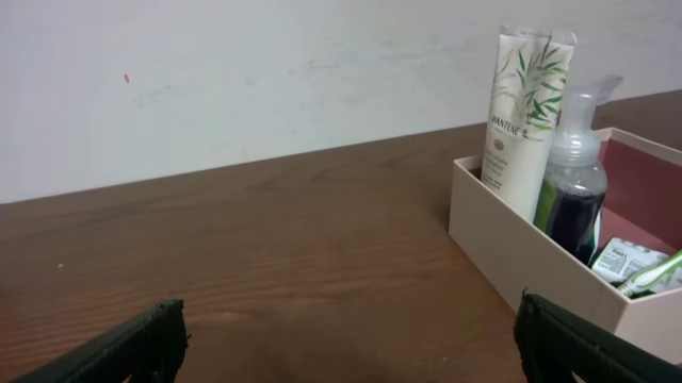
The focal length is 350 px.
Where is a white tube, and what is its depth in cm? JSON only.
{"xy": [534, 52], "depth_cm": 24.0}
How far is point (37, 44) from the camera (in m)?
0.466
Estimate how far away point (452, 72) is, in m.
0.597
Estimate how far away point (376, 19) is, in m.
0.531
